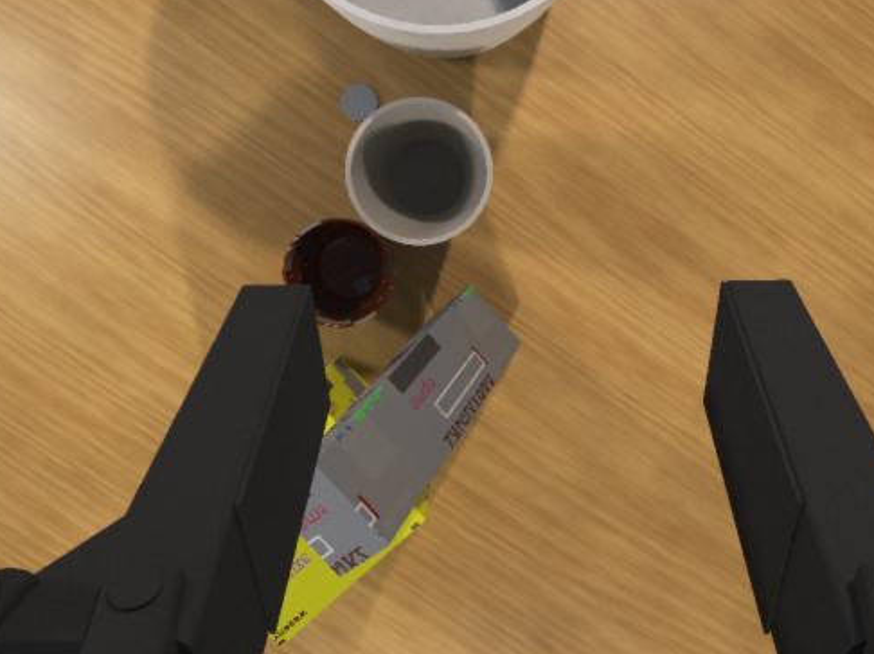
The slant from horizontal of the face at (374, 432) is 62 degrees.
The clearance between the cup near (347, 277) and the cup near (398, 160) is 1 cm.
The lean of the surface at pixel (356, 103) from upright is 90 degrees.
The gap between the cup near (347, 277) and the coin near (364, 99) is 7 cm.
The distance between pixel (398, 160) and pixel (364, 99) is 4 cm.
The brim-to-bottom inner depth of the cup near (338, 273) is 5 cm.
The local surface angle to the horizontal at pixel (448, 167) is 0 degrees.
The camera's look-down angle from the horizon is 82 degrees.
